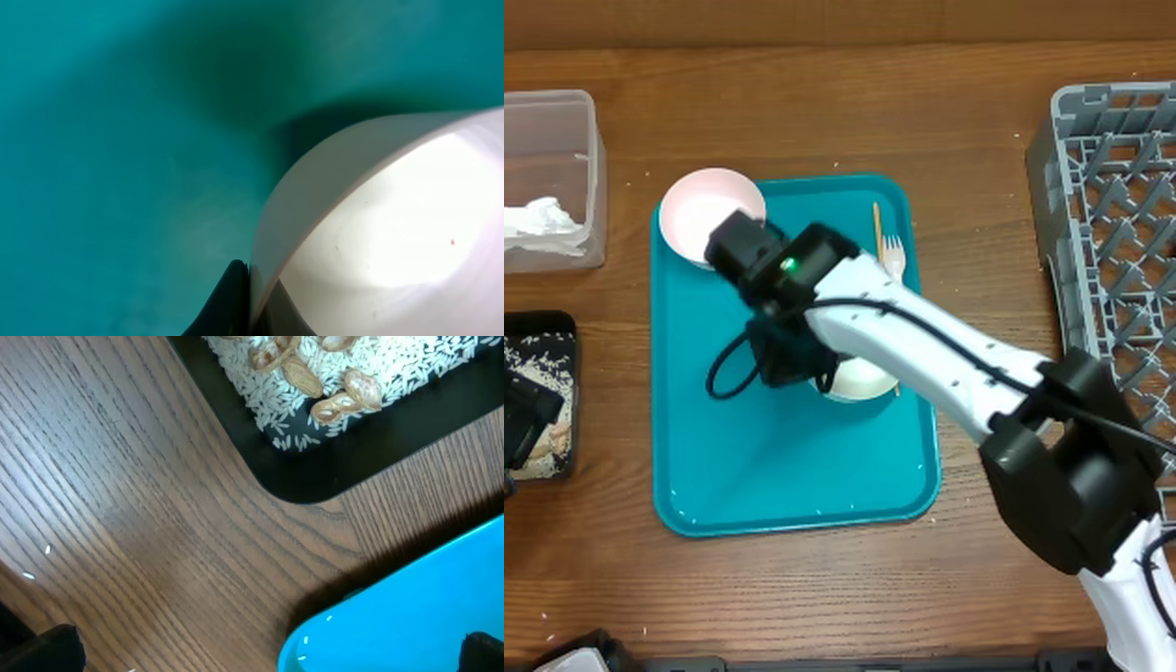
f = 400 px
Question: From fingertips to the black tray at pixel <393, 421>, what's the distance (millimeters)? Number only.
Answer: 129

